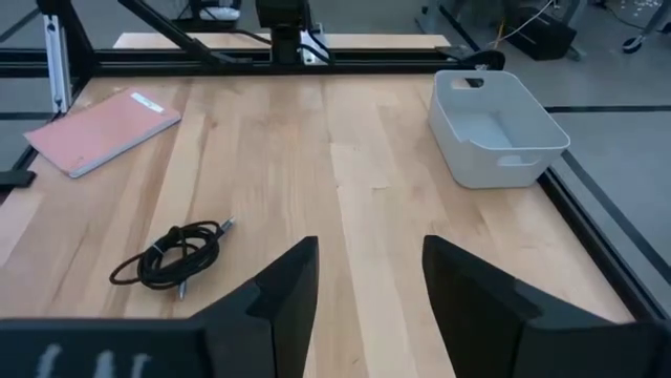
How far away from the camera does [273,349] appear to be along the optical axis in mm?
59

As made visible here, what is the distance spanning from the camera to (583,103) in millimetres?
2203

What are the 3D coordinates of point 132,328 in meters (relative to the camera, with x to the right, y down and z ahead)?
(-0.021, 0.014, 0.035)

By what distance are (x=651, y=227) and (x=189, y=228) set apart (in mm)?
2018

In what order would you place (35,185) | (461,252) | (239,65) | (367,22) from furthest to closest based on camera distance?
1. (367,22)
2. (239,65)
3. (35,185)
4. (461,252)

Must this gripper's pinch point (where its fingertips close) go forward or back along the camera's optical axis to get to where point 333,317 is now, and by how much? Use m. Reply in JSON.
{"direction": "forward", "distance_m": 0.231}

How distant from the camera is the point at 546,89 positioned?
2.28 m

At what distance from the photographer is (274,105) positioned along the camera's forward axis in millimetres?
574

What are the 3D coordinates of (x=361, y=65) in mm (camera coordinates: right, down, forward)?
(46, -239, 650)

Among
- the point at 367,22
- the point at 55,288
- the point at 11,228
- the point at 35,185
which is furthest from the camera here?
the point at 367,22

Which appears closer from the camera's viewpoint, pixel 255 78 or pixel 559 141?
pixel 559 141

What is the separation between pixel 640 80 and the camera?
2.46 meters

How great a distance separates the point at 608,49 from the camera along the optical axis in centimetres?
277.2

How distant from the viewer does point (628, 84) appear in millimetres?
2414

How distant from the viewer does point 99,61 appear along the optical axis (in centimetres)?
60.2

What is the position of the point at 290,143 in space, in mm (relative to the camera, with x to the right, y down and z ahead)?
(-70, -71, 511)

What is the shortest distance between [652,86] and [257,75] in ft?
9.98

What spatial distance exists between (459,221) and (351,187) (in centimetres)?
14.6

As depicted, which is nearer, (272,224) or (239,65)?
(272,224)

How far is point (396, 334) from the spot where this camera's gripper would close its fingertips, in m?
0.26

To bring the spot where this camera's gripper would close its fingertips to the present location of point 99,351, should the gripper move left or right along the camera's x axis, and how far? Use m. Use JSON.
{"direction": "left", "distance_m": 0.036}

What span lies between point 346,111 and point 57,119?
44.9 centimetres

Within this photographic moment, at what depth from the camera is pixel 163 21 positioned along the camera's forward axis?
548 millimetres

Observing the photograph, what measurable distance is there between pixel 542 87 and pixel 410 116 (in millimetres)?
2212

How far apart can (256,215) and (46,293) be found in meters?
0.22

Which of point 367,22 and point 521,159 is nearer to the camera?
point 521,159

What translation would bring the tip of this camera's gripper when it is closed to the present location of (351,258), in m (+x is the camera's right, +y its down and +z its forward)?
(0.006, 0.059, 0.278)
